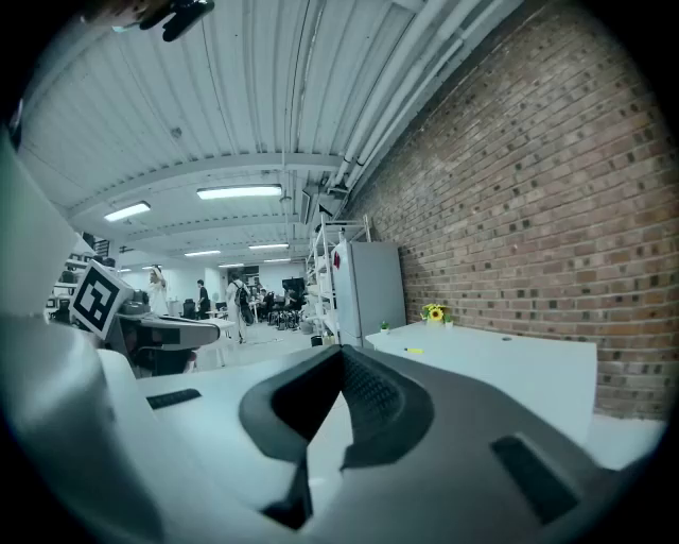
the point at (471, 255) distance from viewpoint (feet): 3
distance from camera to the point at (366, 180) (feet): 7
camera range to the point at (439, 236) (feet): 4
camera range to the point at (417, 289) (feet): 4
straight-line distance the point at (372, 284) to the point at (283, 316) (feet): 12
